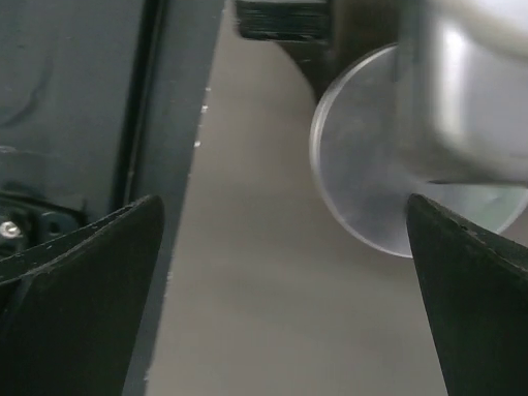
Question: The gripper must shift which way to line up with the silver disc at pixel x=364, y=183, left or right?
(a) left
(b) right
Answer: b

Question: What forward advance puts the fingertips level with the silver disc at pixel x=364, y=183, in cm?
Answer: 0.7 centimetres

